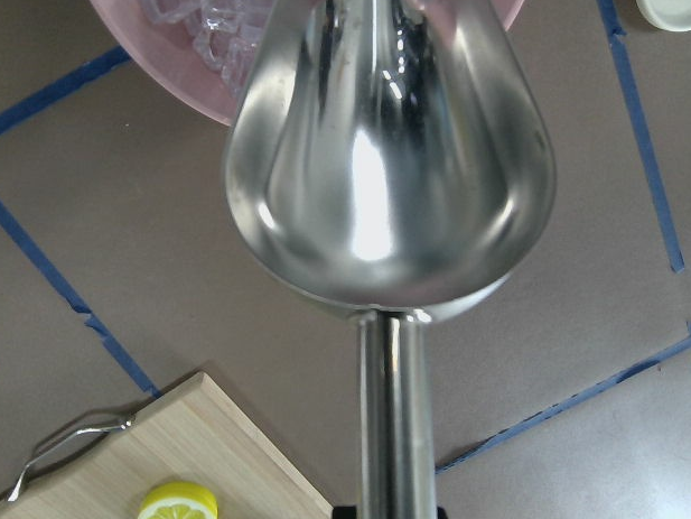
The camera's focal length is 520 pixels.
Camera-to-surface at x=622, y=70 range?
about 34.1 centimetres
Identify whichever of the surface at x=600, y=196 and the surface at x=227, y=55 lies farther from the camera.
the surface at x=600, y=196
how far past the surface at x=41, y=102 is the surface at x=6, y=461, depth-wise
about 8.5 centimetres
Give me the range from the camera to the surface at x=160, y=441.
about 38.0 centimetres
